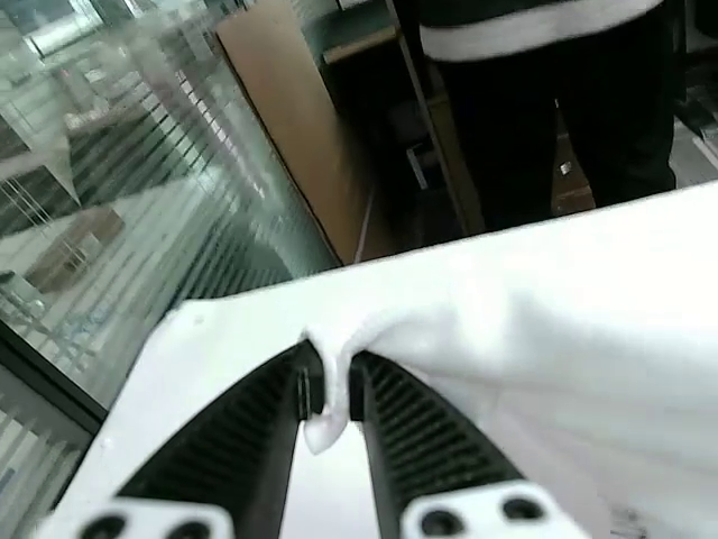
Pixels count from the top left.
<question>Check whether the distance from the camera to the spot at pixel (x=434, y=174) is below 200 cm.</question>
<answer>No</answer>
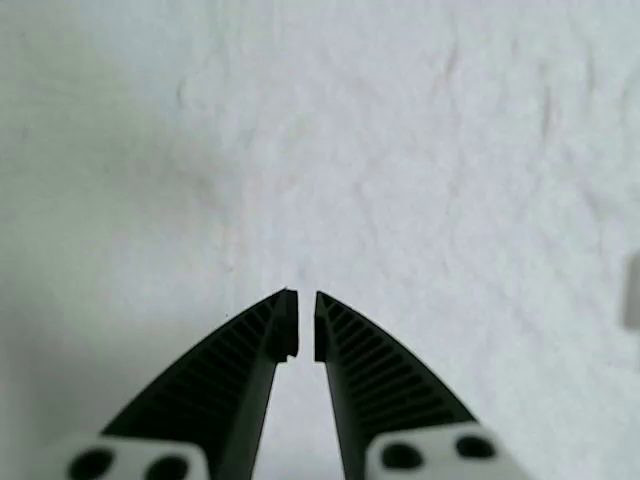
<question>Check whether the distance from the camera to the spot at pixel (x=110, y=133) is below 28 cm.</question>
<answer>Yes</answer>
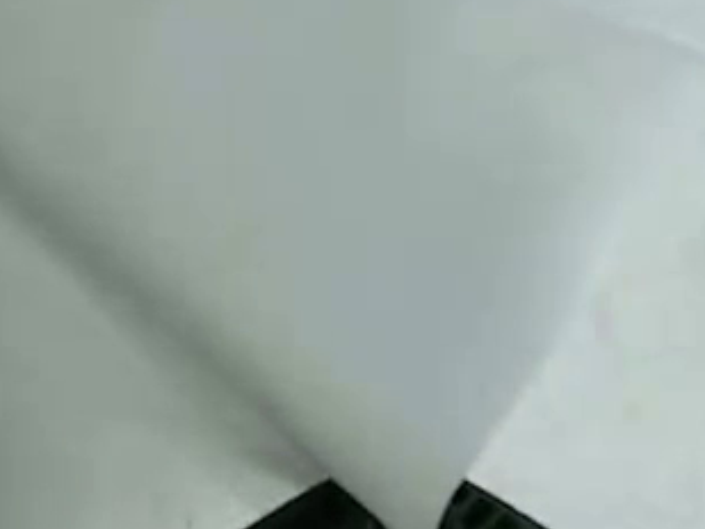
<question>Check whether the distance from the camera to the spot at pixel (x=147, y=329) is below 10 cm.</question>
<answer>No</answer>
